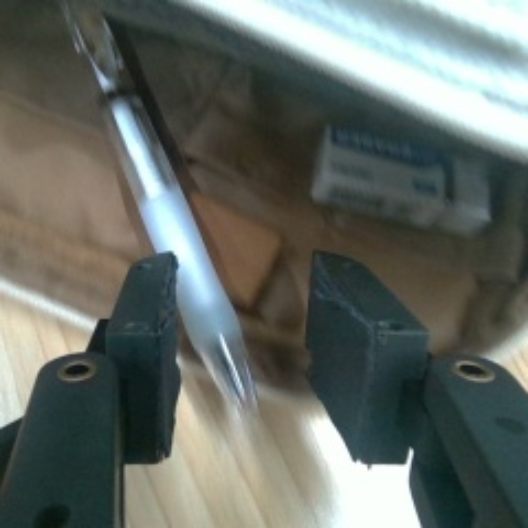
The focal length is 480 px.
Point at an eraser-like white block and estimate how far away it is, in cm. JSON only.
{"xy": [403, 174], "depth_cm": 12.3}
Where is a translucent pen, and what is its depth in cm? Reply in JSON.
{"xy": [163, 207], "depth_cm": 10.9}
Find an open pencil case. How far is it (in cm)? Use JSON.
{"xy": [64, 207], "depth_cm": 13.7}
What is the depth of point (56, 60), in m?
0.15
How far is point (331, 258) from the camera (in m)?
0.09
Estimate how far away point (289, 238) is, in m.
0.13
